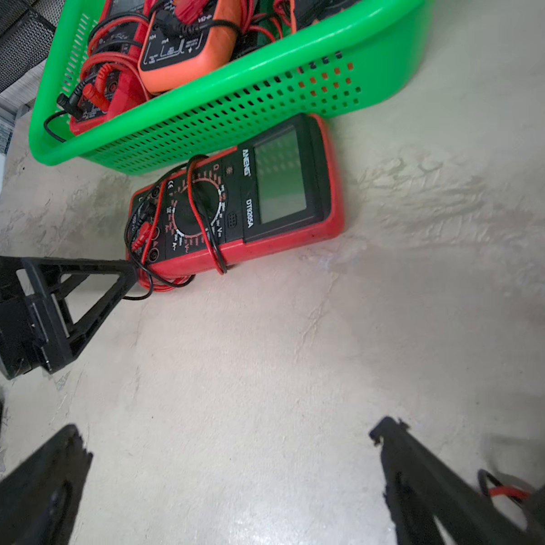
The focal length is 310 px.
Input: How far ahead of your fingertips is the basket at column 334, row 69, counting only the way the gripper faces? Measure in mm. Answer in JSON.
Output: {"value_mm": 149}
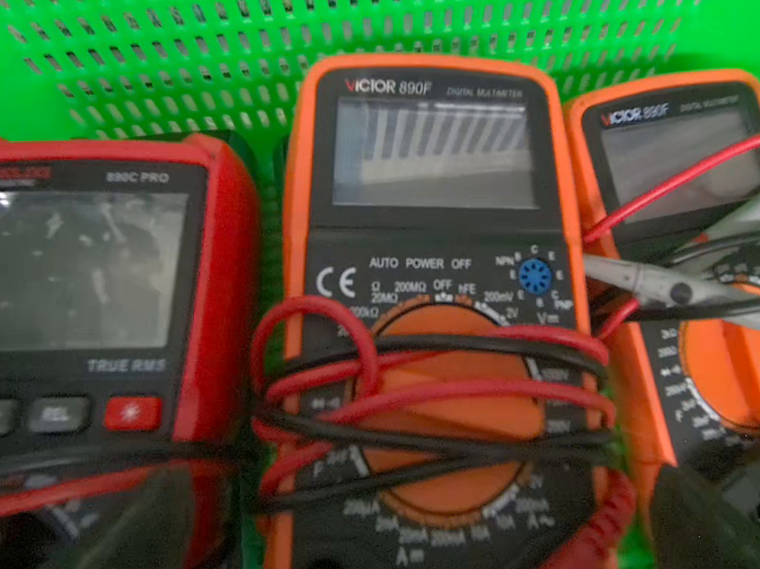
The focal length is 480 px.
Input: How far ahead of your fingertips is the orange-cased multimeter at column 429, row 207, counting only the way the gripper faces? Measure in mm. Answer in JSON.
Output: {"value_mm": 47}
